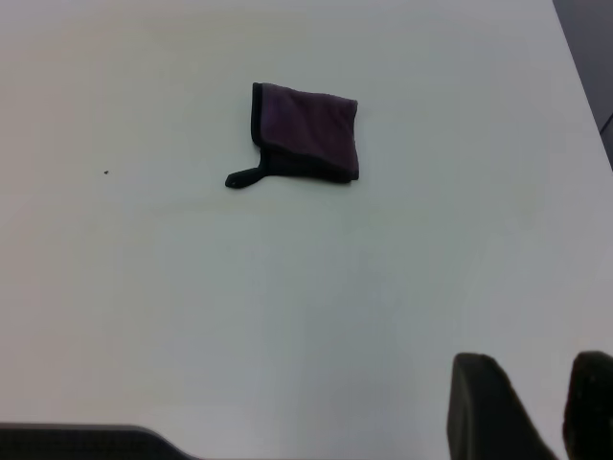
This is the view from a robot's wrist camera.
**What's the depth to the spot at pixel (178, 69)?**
The z-distance from the camera to the spot at pixel (178, 69) is 66 centimeters.

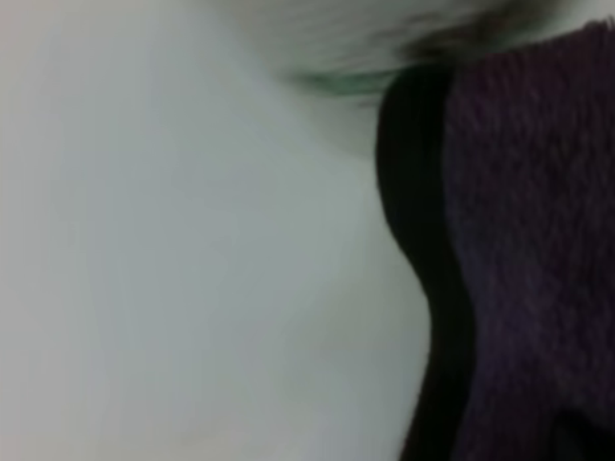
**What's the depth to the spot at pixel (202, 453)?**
The z-distance from the camera to the spot at pixel (202, 453) is 17 centimeters.

